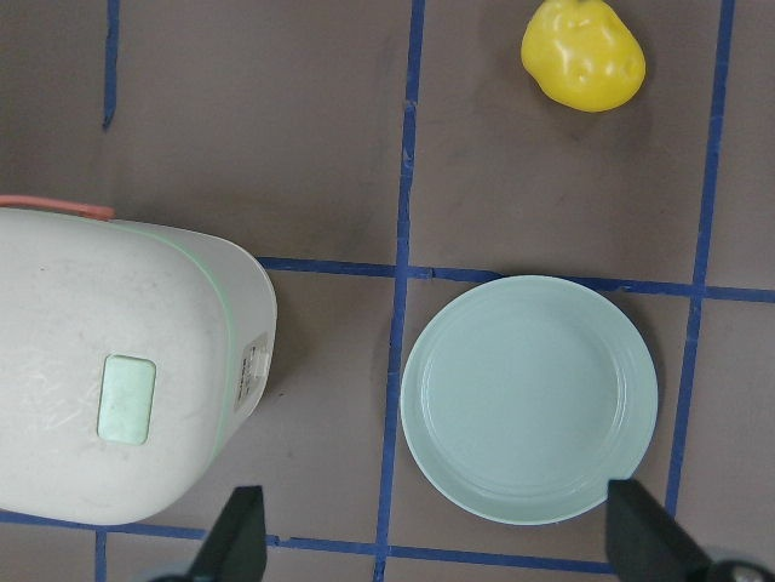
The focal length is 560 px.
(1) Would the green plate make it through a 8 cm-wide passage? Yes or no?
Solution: no
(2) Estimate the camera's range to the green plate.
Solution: 45.7 cm
